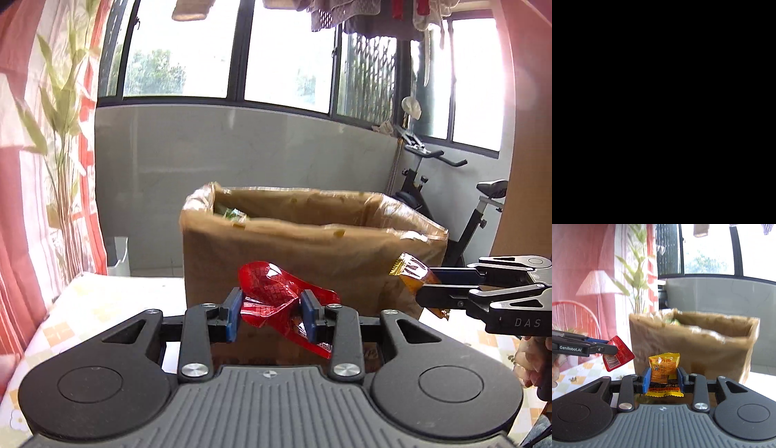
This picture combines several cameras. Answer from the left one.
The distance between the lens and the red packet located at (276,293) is 145 millimetres.
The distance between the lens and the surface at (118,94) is 1156 millimetres.
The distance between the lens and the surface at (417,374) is 52 millimetres.
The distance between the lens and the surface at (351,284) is 254 millimetres.
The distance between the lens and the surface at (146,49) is 1127 millimetres.
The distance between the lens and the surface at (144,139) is 1231 millimetres.
